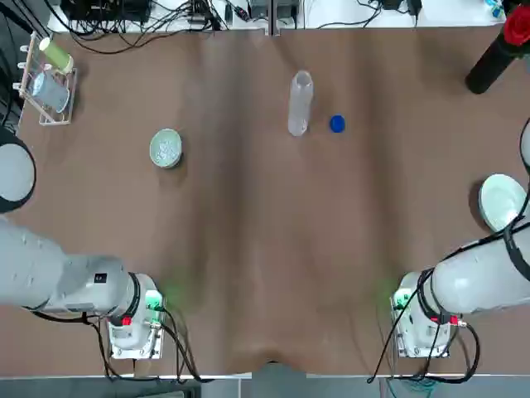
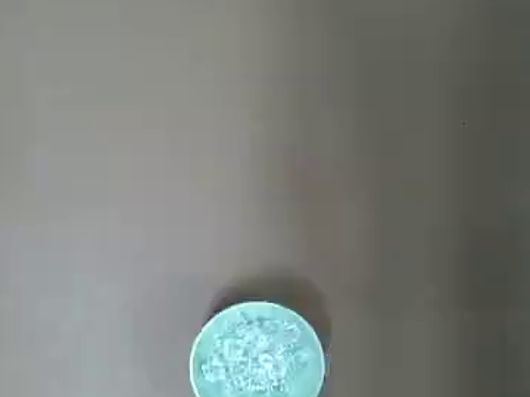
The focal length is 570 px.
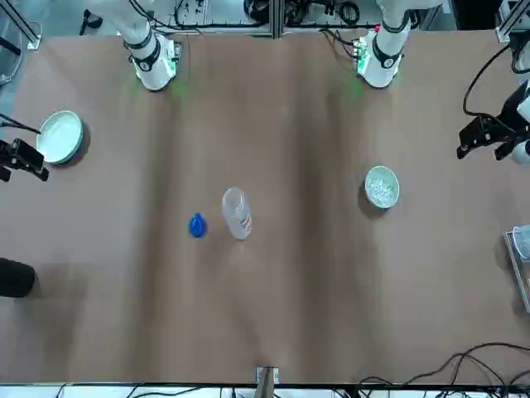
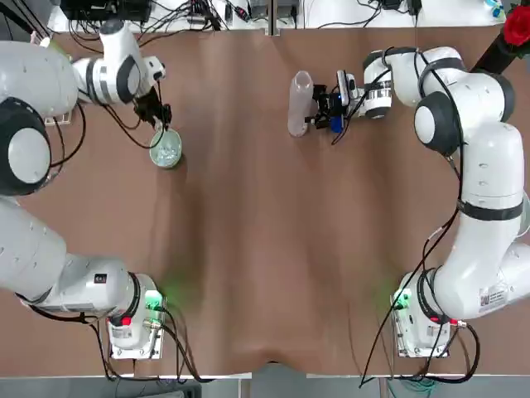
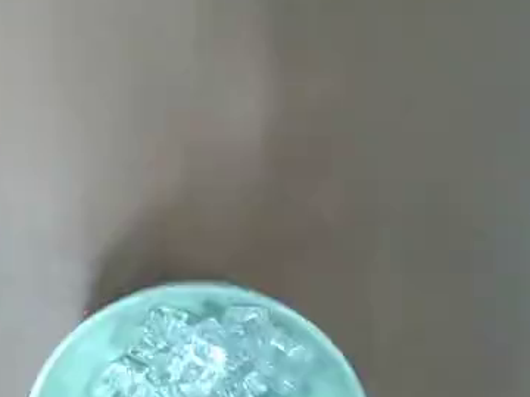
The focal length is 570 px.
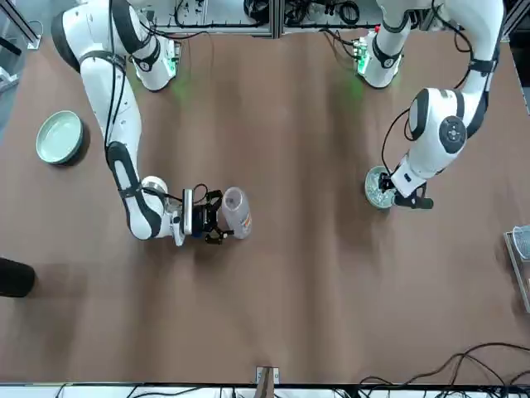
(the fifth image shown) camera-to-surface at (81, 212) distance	9.8 inches
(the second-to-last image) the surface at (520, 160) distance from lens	10.4 inches
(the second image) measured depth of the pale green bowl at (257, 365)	23.2 inches
